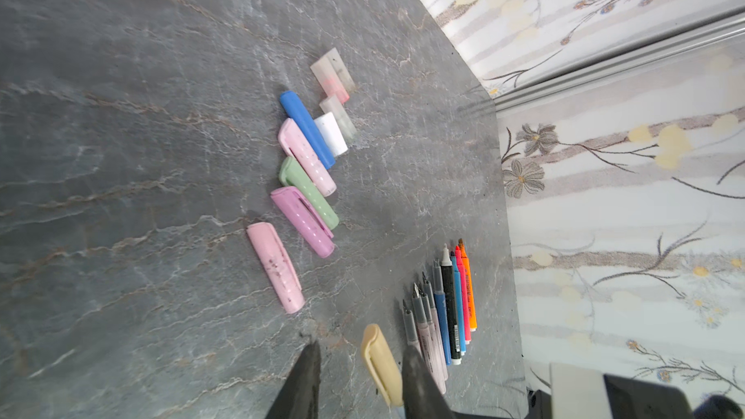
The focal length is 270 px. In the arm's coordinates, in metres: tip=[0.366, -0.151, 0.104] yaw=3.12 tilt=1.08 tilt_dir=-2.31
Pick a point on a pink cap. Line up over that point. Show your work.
Pink cap: pixel (262, 234)
Going straight down, the gripper lands at: (235, 328)
Gap right in the picture ≈ 0.004 m
Gap up in the picture ≈ 0.046 m
Picture right, in the arm's axes = (cos(yaw), sin(yaw)) = (cos(3.12), sin(3.12)) = (-1.000, 0.022)
Picture up, in the arm's axes = (-sin(yaw), cos(yaw)) = (-0.022, -1.000)
Move = gap right × picture right + gap up × picture up = 0.004 × (-1.000, 0.022) + 0.046 × (-0.022, -1.000) = (-0.005, -0.046) m
Goal = tip + move = (0.366, -0.151) + (-0.005, -0.046) = (0.361, -0.197) m
Length of the move = √((-0.005)² + (-0.046)²) = 0.046 m
Already lined up (within 0.02 m)? 0.046 ≥ 0.02, so no
